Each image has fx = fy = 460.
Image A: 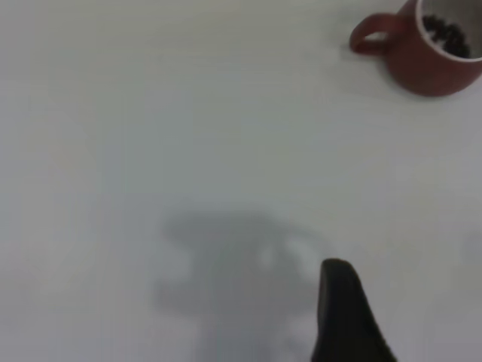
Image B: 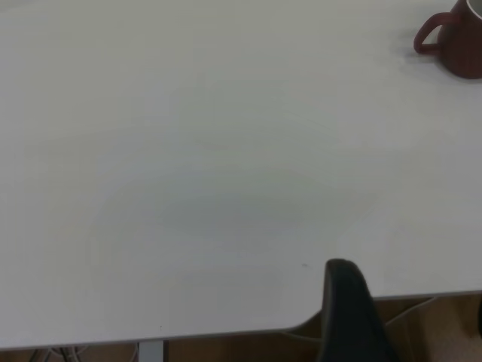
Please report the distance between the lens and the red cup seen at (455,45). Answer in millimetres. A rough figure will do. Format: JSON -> {"estimate_mm": 529}
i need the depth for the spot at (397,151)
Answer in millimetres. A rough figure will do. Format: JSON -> {"estimate_mm": 497}
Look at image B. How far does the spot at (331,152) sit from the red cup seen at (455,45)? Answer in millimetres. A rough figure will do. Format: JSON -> {"estimate_mm": 193}
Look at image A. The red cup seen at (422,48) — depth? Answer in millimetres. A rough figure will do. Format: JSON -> {"estimate_mm": 364}
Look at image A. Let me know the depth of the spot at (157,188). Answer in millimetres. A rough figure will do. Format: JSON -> {"estimate_mm": 411}
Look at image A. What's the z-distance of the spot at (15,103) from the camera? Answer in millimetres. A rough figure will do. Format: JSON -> {"estimate_mm": 422}
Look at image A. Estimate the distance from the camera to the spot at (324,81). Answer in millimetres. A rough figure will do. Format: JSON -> {"estimate_mm": 419}
